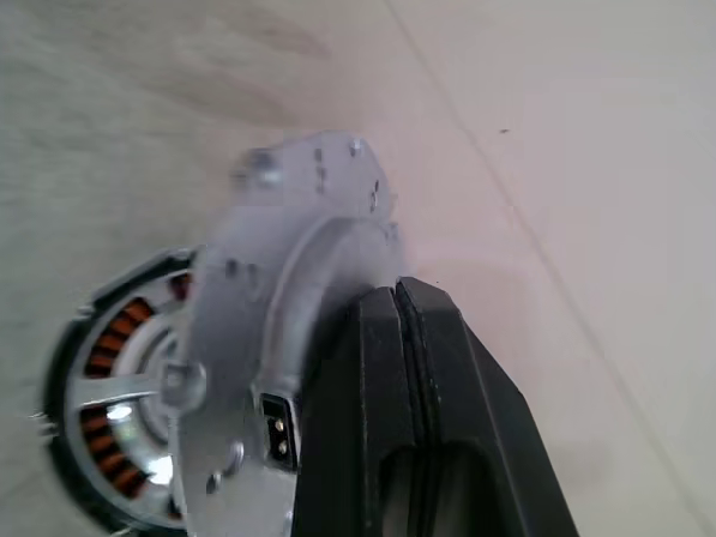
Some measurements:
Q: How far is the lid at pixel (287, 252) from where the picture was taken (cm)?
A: 8.3
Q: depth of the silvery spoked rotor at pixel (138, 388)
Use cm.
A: 15.3
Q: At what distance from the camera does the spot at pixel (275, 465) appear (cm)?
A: 8.1
